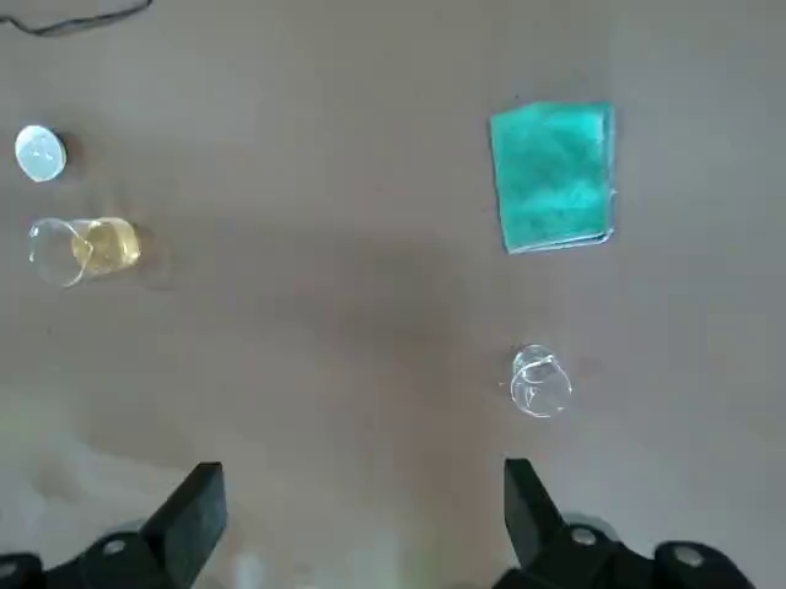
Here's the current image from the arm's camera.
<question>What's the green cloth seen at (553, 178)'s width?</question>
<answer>~11.8 cm</answer>
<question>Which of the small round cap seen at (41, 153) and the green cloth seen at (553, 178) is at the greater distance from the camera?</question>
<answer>The small round cap</answer>
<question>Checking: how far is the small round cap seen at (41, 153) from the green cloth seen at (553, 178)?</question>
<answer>~63.1 cm</answer>
